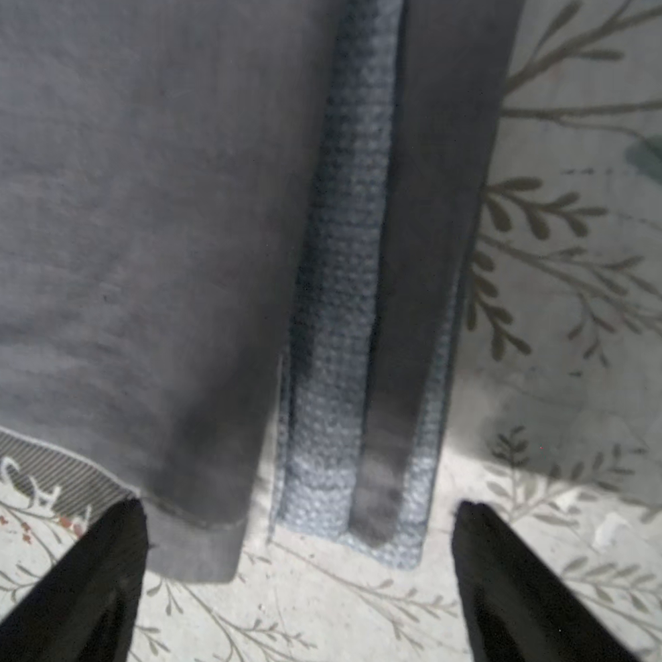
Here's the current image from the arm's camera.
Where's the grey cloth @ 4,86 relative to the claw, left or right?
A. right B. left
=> B
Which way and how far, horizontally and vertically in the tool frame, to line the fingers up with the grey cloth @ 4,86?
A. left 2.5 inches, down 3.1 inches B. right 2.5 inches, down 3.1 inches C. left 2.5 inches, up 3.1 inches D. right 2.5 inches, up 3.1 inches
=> C
